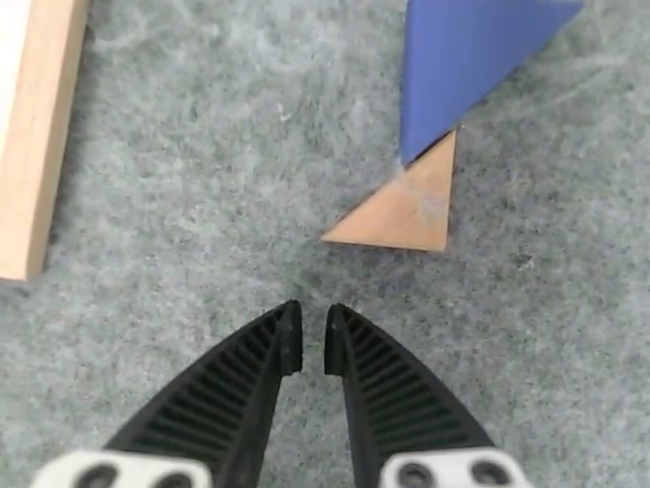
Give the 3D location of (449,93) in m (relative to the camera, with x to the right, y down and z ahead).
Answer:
(0.032, -0.042, 0.127)

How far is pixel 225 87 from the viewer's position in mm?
129

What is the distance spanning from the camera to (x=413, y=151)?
0.415 feet

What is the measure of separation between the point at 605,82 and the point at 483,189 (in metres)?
0.050

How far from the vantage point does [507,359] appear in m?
0.145

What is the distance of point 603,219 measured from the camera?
0.145 metres

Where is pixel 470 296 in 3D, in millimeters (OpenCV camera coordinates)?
(42, 16, 142)

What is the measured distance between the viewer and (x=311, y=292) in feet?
0.446

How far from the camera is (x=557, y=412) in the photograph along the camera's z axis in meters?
0.149

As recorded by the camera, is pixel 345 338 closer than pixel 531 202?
Yes

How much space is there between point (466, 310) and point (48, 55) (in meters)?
0.135

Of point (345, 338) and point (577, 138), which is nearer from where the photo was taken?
point (345, 338)

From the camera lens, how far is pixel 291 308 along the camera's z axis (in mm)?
120

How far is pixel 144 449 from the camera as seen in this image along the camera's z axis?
77 millimetres

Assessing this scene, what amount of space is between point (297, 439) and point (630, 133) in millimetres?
140

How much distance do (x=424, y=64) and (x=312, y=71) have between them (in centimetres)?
3.1

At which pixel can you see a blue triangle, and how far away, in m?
[457, 61], 0.127 m

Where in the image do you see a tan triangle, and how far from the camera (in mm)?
(406, 208), 128 mm
